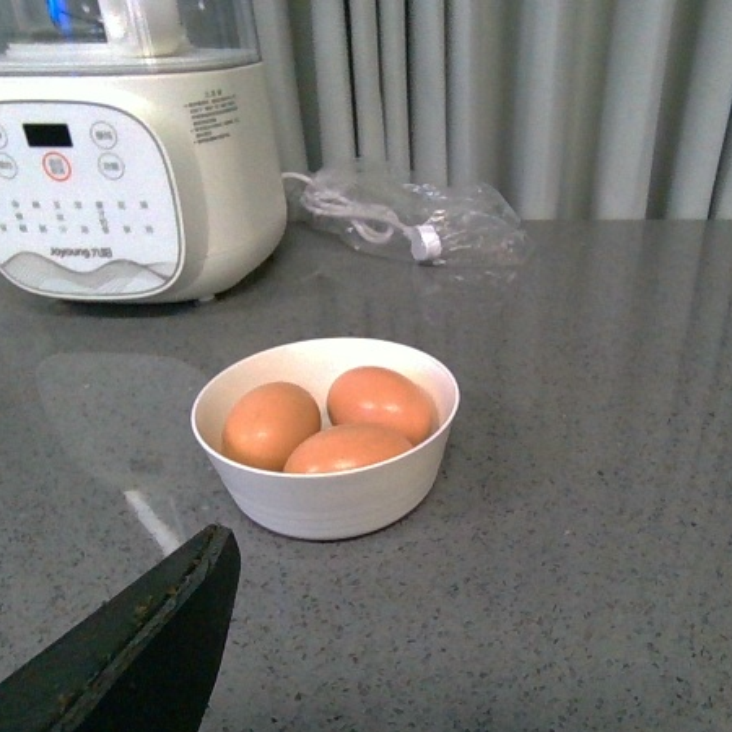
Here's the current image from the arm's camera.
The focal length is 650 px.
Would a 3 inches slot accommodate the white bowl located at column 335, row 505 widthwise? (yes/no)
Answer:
No.
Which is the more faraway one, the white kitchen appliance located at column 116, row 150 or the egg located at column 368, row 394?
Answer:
white kitchen appliance
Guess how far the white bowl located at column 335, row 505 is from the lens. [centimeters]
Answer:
25.3
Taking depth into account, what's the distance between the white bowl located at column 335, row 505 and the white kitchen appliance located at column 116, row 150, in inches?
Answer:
11.9
